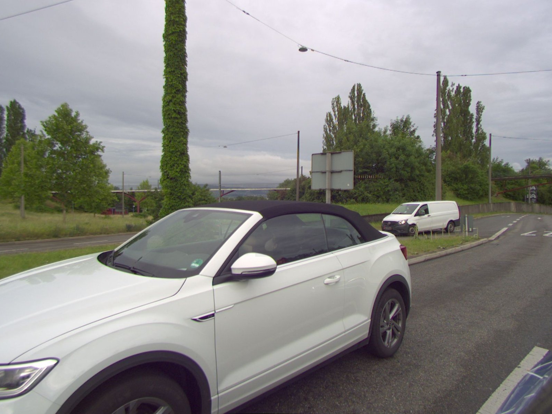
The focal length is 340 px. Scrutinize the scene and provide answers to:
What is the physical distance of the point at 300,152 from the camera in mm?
42869

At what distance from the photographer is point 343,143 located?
39881 millimetres

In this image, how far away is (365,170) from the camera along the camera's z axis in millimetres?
36950

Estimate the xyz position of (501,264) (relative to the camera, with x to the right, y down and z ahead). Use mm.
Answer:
(5657, 1399, 8856)

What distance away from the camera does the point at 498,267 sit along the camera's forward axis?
851 centimetres

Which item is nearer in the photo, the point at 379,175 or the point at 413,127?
the point at 379,175

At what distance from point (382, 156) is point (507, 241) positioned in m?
19.2

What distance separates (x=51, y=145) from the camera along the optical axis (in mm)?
29053

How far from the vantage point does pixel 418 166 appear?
3296 centimetres

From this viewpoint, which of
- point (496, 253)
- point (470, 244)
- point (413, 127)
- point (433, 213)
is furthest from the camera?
point (413, 127)

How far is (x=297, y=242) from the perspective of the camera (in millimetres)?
4097

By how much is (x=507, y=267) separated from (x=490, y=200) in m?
54.6

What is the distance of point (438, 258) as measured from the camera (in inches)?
390

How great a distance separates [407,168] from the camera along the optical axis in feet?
107

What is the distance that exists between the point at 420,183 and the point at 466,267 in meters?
26.8

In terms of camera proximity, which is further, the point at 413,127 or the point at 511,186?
the point at 511,186

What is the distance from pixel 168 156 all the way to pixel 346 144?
23.7 metres

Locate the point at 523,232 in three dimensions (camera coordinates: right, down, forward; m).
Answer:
(13.88, 1.35, 19.79)

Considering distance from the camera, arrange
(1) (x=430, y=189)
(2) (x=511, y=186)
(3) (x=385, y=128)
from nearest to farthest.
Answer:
1. (1) (x=430, y=189)
2. (3) (x=385, y=128)
3. (2) (x=511, y=186)

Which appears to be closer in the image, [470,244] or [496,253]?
[496,253]

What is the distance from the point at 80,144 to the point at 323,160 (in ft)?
78.7

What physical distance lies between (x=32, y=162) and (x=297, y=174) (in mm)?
27588

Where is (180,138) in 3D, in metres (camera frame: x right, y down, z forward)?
(-3.98, -2.72, 14.08)
